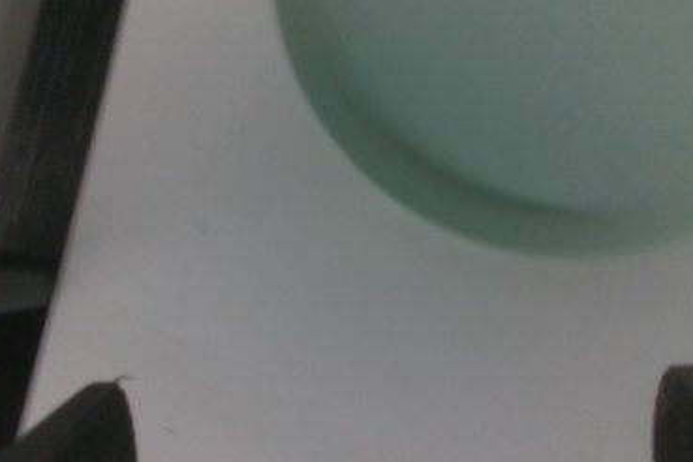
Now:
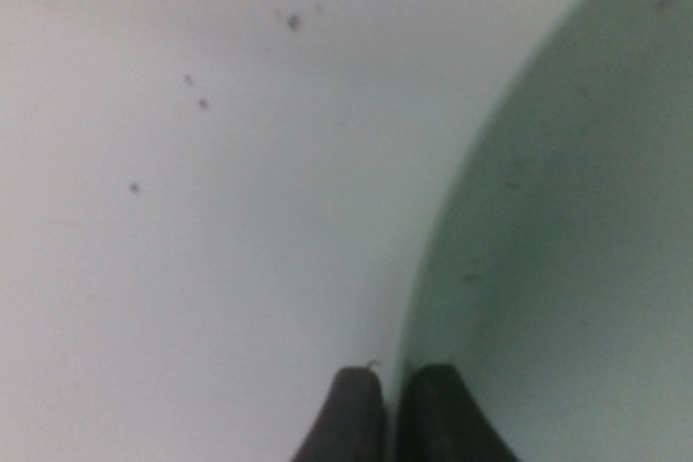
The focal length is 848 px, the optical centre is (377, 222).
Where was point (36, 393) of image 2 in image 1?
[193, 42]
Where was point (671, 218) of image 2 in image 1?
out of view
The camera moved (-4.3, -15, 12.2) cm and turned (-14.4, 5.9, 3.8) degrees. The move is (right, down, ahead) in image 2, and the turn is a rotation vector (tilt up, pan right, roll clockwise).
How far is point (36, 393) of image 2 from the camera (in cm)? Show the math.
Same point in image 1: (193, 42)
Lens distortion: small
With the camera's turn undone = (193, 42) rotated by (14.4, -5.9, -3.8) degrees = (56, -191)
Parallax in y = -191 − 393 = -584 px
Pixels from centre = -191 − 222 = -413 px
Depth = (focal length × move down − pixels from centre × move ahead) ÷ parallax = (848 × (-15) − (-413) × 12.2) ÷ (-584) = (-12720 − (-5038.6)) ÷ (-584) = -7681.4 ÷ (-584) = 13.2 cm
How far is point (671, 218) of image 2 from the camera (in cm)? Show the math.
Same point in image 1: out of view, so can't triangulate
Depth ≈ 12.7 cm
